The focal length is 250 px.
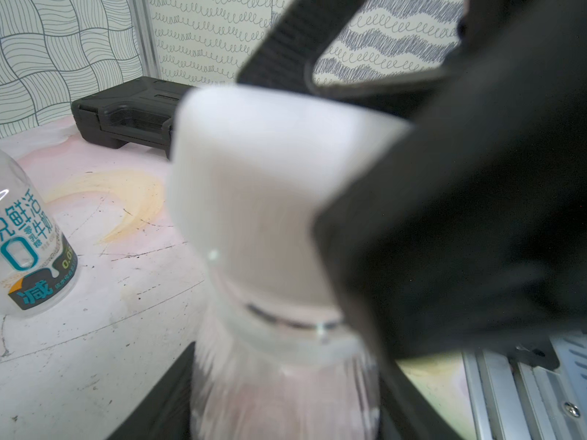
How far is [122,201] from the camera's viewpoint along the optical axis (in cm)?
32.5

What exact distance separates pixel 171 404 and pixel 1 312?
26.8cm

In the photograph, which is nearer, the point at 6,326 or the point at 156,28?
the point at 6,326

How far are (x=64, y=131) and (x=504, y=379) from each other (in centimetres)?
70.0

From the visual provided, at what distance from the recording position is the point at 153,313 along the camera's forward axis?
8.94 inches

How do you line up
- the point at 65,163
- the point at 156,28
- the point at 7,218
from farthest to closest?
1. the point at 156,28
2. the point at 65,163
3. the point at 7,218

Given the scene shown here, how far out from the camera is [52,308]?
0.709 feet

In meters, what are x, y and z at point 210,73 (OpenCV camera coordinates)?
(-0.216, -0.353, 0.617)

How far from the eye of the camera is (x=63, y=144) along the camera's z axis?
15.67 inches

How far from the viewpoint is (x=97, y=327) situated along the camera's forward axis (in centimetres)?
21.2

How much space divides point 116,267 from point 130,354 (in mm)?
95

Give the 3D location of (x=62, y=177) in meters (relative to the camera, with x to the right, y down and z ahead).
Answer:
(-0.337, -0.058, 0.341)

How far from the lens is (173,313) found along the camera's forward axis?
0.755 ft

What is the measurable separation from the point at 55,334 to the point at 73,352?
0.025 m

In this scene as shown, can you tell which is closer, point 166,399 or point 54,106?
point 166,399

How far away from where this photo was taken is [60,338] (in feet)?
0.658

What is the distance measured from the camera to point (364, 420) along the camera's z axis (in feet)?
0.225
